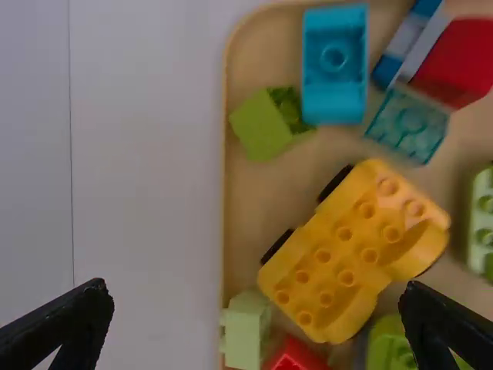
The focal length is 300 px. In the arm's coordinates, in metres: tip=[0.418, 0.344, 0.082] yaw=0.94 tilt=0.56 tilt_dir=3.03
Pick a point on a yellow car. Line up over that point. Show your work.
Yellow car: at (347, 247)
Spot straight below the gripper: (293, 254)
Offset right in the picture ≈ 0.028 m
Offset up in the picture ≈ 0.004 m
Picture right, in the arm's axes = (cos(yaw), sin(yaw)) = (cos(0.94), sin(0.94)) = (0.590, 0.808)
Picture up, in the arm's axes = (-sin(yaw), cos(yaw)) = (-0.808, 0.590)
Move = offset right × picture right + offset up × picture up = 0.028 × (0.590, 0.808) + 0.004 × (-0.808, 0.590) = (0.013, 0.025) m
Target = tip + move = (0.418, 0.344) + (0.013, 0.025) = (0.431, 0.369) m
Distance to move = √(0.013² + 0.025²) = 0.028 m
Lined up already (within 0.02 m)? 0.028 ≥ 0.02, so no
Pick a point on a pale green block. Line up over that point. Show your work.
Pale green block: at (244, 331)
Spot straight below the gripper: (293, 254)
Offset right in the picture ≈ -0.028 m
Offset up in the picture ≈ -0.045 m
Picture right, in the arm's axes = (cos(yaw), sin(yaw)) = (cos(0.94), sin(0.94)) = (0.590, 0.808)
Picture up, in the arm's axes = (-sin(yaw), cos(yaw)) = (-0.808, 0.590)
Move = offset right × picture right + offset up × picture up = -0.028 × (0.590, 0.808) + (-0.045) × (-0.808, 0.590) = (0.020, -0.049) m
Target = tip + move = (0.418, 0.344) + (0.020, -0.049) = (0.438, 0.295) m
Distance to move = √(0.020² + (-0.049)²) = 0.053 m
Lined up already (within 0.02 m)? 0.053 ≥ 0.02, so no
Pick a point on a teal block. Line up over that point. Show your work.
Teal block: at (408, 122)
Spot straight below the gripper: (293, 254)
Offset right in the picture ≈ 0.059 m
Offset up in the picture ≈ 0.068 m
Picture right, in the arm's axes = (cos(yaw), sin(yaw)) = (cos(0.94), sin(0.94)) = (0.590, 0.808)
Picture up, in the arm's axes = (-sin(yaw), cos(yaw)) = (-0.808, 0.590)
Move = offset right × picture right + offset up × picture up = 0.059 × (0.590, 0.808) + 0.068 × (-0.808, 0.590) = (-0.020, 0.088) m
Target = tip + move = (0.418, 0.344) + (-0.020, 0.088) = (0.398, 0.432) m
Distance to move = √((-0.020)² + 0.088²) = 0.090 m
Lined up already (within 0.02 m)? 0.090 ≥ 0.02, so no
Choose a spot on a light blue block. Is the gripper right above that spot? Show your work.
Light blue block: at (334, 65)
Spot straight below the gripper: (293, 254)
Offset right in the picture ≈ 0.023 m
Offset up in the picture ≈ 0.101 m
Picture right, in the arm's axes = (cos(yaw), sin(yaw)) = (cos(0.94), sin(0.94)) = (0.590, 0.808)
Picture up, in the arm's axes = (-sin(yaw), cos(yaw)) = (-0.808, 0.590)
Move = offset right × picture right + offset up × picture up = 0.023 × (0.590, 0.808) + 0.101 × (-0.808, 0.590) = (-0.068, 0.078) m
Target = tip + move = (0.418, 0.344) + (-0.068, 0.078) = (0.350, 0.422) m
Distance to move = √((-0.068)² + 0.078²) = 0.103 m
Lined up (within 0.02 m)? 0.103 ≥ 0.02, so no
